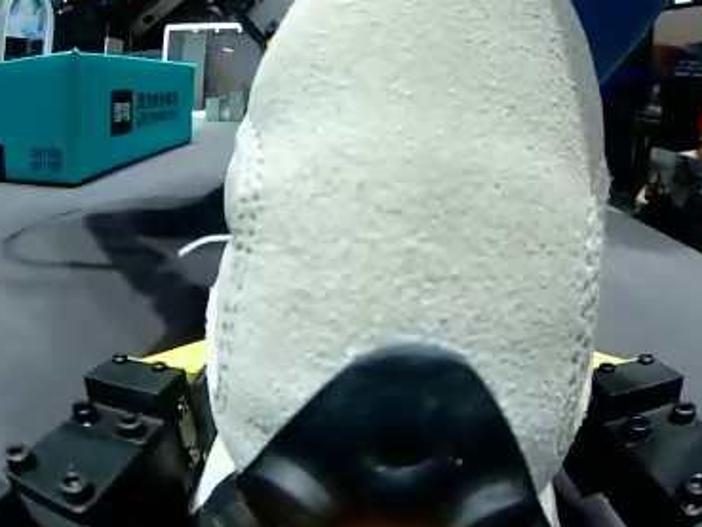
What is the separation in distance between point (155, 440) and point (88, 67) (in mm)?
428

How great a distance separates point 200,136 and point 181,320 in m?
0.675

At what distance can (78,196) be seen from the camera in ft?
1.086

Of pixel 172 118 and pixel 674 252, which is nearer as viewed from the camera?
pixel 674 252

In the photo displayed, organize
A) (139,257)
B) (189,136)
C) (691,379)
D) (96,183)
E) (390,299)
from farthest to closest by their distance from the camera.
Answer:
(189,136), (96,183), (139,257), (691,379), (390,299)

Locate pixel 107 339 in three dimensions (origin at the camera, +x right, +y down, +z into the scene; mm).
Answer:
(-107, 37, 152)

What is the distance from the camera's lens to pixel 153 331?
164 millimetres

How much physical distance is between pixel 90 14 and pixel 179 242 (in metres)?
6.087

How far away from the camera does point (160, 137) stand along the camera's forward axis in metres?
0.546

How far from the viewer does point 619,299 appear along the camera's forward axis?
202mm

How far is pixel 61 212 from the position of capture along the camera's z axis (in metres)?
0.288

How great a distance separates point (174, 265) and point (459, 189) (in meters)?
0.213

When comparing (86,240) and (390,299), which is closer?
(390,299)

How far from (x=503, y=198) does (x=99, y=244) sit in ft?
0.894

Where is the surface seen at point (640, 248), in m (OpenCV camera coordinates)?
(0.246, -0.004, 0.282)

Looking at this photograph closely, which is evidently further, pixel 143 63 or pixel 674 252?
pixel 143 63

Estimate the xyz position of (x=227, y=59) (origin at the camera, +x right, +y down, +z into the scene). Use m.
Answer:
(-1.771, -2.677, 4.813)

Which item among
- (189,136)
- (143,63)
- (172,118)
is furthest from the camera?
(189,136)

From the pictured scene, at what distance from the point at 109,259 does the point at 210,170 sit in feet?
0.897

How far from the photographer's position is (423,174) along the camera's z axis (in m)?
0.050

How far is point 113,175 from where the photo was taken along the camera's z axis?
16.26 inches

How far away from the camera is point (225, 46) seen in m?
4.721

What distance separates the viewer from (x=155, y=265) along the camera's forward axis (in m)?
0.223
